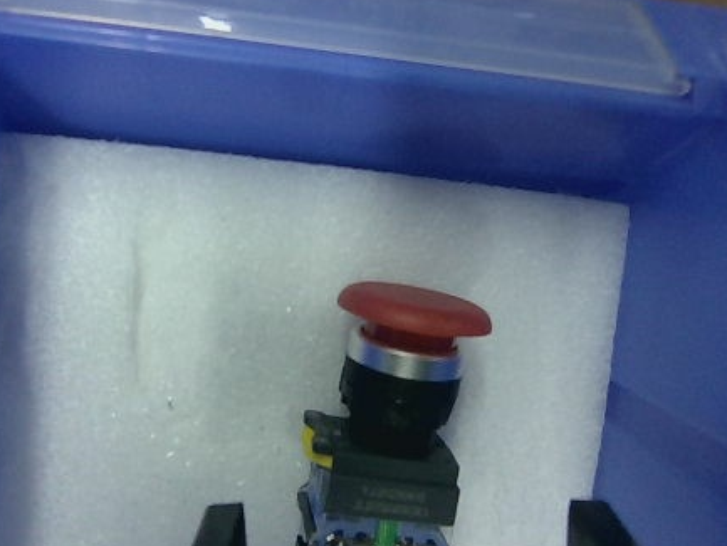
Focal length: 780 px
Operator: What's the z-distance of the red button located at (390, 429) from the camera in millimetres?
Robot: Approx. 193 mm
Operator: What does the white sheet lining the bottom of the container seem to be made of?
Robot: It seems to be made of foam.
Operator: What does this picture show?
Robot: A push-button switch with a red mushroom-shaped head lies on white foam inside a blue bin, with the dark tips of a gripper at the bottom edge.
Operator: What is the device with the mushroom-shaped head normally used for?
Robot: Stopping a machine, often in an emergency
